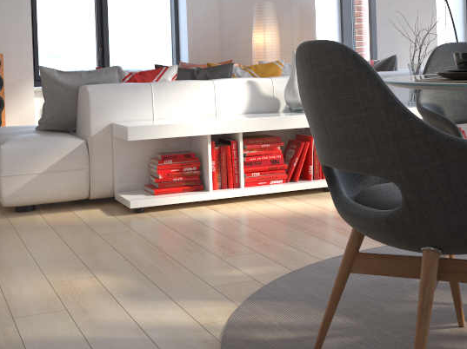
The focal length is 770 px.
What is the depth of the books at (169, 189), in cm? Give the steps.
Opposite edges: (144, 189), (203, 190)
Actual span ≈ 35.1 cm
Span in the image = √((203 - 144)² + (190 - 189)²) = 59 px
Depth = focal length · actual span / span in the image = 770 · 35.1 / 59 = 458.1 cm
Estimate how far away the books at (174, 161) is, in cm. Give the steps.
Opposite edges: (149, 161), (199, 161)
Actual span ≈ 30.0 cm
Span in the image = 199 - 149 = 50 px
Depth = focal length · actual span / span in the image = 770 · 30.0 / 50 = 462.0 cm
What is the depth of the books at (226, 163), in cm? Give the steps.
Opposite edges: (223, 140), (229, 188)
Actual span ≈ 29.4 cm
Span in the image = √((229 - 223)² + (188 - 140)²) = 48 px
Depth = focal length · actual span / span in the image = 770 · 29.4 / 48 = 471.6 cm
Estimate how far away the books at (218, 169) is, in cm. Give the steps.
Opposite edges: (215, 143), (216, 189)
Actual span ≈ 27.6 cm
Span in the image = √((216 - 215)² + (189 - 143)²) = 46 px
Depth = focal length · actual span / span in the image = 770 · 27.6 / 46 = 462.0 cm
